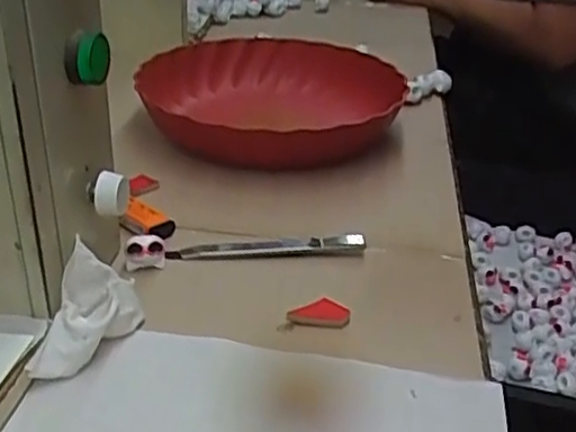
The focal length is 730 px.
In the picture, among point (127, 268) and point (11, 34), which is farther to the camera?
point (127, 268)

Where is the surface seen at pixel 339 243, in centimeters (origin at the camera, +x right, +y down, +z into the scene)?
(3.4, 1.8, 48.5)

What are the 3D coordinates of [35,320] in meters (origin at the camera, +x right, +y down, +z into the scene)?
(-0.133, 0.055, 0.383)

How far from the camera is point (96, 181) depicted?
415mm

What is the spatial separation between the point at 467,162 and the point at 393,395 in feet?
2.07

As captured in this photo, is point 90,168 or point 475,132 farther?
point 475,132

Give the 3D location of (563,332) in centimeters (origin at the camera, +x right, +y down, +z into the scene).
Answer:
(29.2, 12.3, 78.1)

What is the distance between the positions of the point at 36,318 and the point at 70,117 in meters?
0.11

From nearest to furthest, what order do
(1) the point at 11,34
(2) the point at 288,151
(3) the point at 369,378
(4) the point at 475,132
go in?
1. (1) the point at 11,34
2. (3) the point at 369,378
3. (2) the point at 288,151
4. (4) the point at 475,132

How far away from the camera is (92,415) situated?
0.36 meters

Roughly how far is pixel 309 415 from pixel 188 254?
0.15 m

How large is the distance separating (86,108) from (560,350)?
566 mm

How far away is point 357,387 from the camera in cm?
38.2

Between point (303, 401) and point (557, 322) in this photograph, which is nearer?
point (303, 401)

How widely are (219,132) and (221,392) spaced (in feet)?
0.76

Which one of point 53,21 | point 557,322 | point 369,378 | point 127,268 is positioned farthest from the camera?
point 557,322

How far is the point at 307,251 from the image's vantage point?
0.48m

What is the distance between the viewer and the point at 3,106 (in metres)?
0.33

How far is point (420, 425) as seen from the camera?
0.37 meters

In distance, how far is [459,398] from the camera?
38.3 centimetres

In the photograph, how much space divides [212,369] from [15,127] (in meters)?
0.16

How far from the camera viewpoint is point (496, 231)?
0.94 meters

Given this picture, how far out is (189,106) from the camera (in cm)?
68.2
